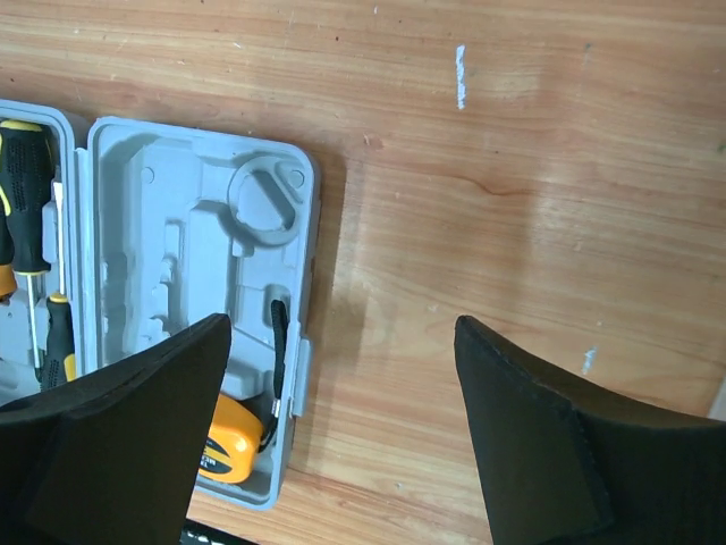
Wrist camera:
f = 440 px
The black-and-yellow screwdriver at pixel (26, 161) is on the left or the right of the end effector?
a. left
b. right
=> a.
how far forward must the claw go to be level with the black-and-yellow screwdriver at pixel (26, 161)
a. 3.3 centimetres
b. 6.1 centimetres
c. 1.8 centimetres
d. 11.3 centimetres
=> d.
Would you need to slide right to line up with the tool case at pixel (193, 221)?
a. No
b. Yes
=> a.
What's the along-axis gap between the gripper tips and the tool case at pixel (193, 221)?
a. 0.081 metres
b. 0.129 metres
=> a.
